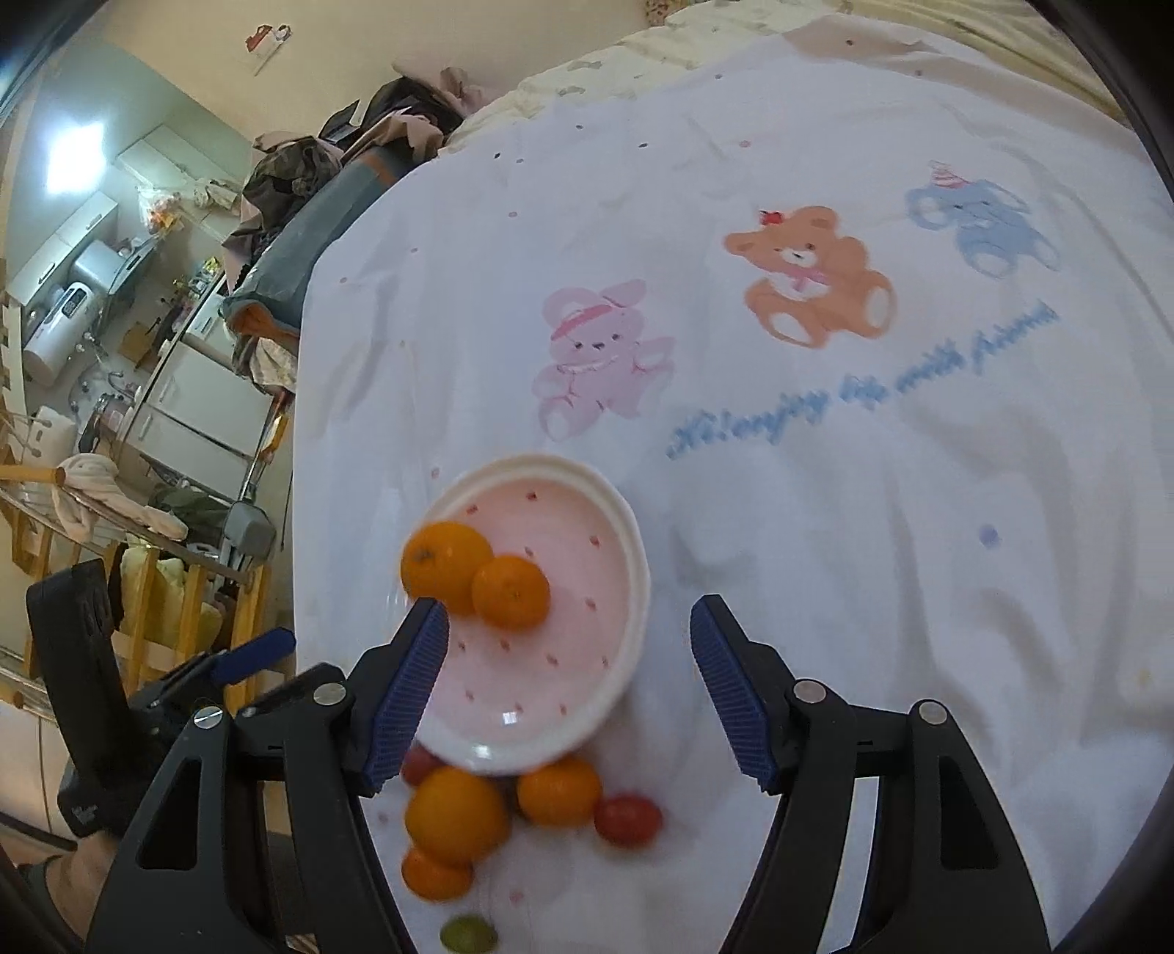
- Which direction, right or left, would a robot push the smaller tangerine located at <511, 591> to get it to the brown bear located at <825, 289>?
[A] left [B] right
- B
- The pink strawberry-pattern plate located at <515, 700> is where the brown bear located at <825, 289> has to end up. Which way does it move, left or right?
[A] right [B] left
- B
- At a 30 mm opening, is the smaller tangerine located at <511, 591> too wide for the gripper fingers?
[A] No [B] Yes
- B
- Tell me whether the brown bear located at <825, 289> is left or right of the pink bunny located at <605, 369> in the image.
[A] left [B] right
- B
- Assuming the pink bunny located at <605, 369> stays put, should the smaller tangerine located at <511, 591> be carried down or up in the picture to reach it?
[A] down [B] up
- B
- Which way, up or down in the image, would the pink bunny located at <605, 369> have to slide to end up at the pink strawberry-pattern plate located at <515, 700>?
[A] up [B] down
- B
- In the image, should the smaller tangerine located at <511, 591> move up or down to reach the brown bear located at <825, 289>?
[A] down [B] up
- B
